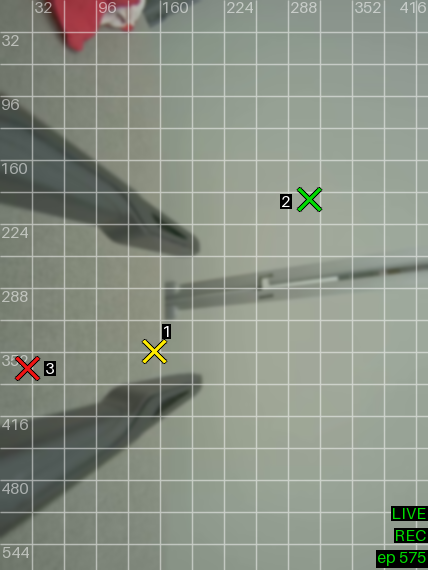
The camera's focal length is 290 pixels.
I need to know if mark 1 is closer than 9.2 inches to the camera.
no
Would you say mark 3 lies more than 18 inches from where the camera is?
no
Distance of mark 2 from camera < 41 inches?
yes
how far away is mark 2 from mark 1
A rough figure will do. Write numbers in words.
twenty-two inches
